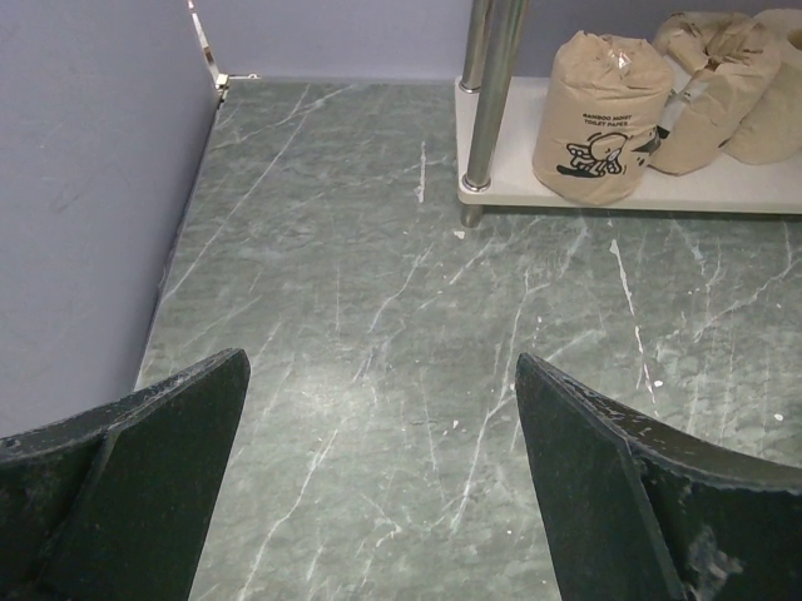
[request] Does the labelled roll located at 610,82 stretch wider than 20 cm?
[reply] Nope
